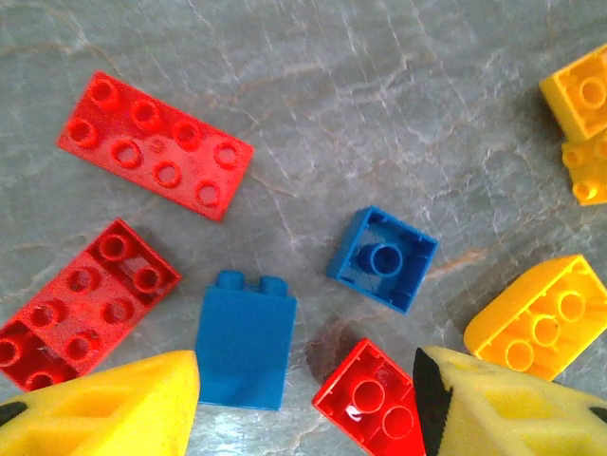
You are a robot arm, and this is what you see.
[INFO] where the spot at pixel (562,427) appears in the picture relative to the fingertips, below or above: Below.
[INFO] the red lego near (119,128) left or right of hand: Left.
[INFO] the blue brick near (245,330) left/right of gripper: Left.
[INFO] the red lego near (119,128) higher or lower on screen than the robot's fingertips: Higher.
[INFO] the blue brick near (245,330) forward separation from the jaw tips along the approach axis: 29 millimeters.
